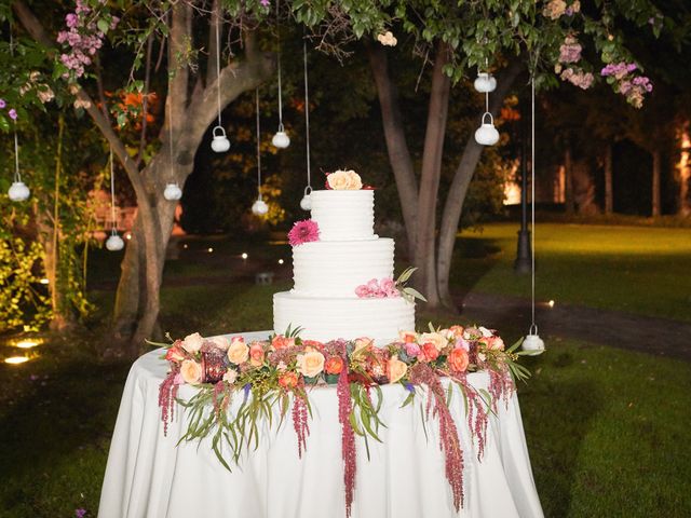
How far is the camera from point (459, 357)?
14.2 ft

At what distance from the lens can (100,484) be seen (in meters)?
6.65

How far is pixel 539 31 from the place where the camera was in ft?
24.9

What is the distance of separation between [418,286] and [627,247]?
59.0 ft

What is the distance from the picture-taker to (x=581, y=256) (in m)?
27.3

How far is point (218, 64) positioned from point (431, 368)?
6942 mm

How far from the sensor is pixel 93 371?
10758mm

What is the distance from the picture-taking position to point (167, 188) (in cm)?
905

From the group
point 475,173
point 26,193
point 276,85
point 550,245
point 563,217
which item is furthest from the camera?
point 563,217

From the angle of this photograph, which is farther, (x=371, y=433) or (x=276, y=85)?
(x=276, y=85)

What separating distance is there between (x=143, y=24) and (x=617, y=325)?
8405 millimetres

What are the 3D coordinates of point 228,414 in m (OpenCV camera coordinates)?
(-0.54, 0.72, 4.24)

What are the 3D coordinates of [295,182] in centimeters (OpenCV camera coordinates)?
(-134, -203, 2447)

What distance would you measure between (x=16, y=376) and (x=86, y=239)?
2.62 m

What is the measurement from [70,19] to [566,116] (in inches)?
1603

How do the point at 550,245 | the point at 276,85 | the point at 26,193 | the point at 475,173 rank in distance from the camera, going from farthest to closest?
the point at 550,245 > the point at 475,173 > the point at 276,85 > the point at 26,193

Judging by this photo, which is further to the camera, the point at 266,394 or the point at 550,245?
the point at 550,245

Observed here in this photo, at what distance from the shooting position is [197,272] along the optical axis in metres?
22.9

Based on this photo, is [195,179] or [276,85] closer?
[276,85]

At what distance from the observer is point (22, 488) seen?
21.7ft

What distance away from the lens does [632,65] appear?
26.2 ft

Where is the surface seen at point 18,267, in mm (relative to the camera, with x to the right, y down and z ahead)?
(-4437, 110, 12461)

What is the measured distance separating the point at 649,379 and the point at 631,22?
6.14 m
